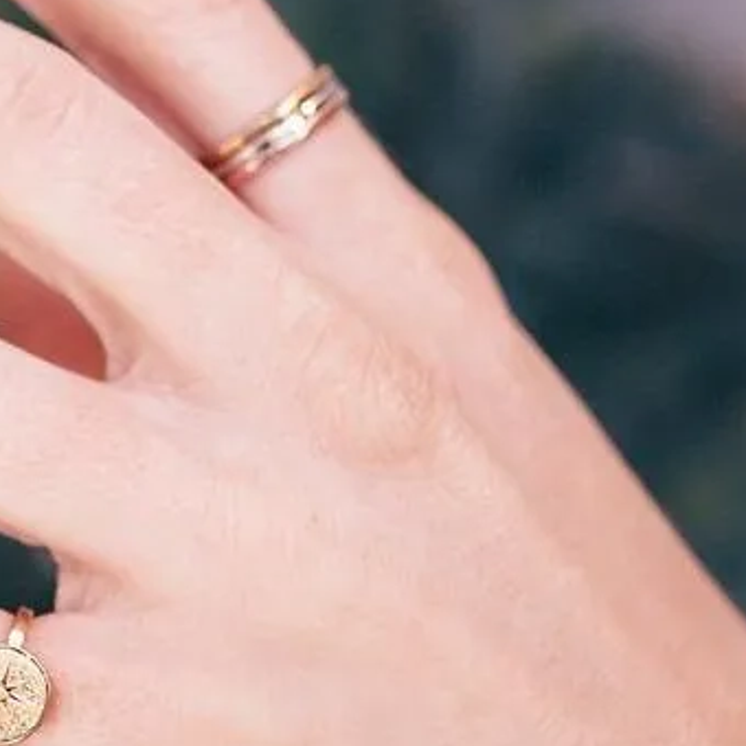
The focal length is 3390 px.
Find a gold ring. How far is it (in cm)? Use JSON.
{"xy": [279, 128], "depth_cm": 37.3}
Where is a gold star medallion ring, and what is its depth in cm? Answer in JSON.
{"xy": [1, 692], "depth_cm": 34.2}
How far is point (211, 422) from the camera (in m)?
0.350
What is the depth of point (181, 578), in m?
0.347
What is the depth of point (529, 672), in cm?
36.2
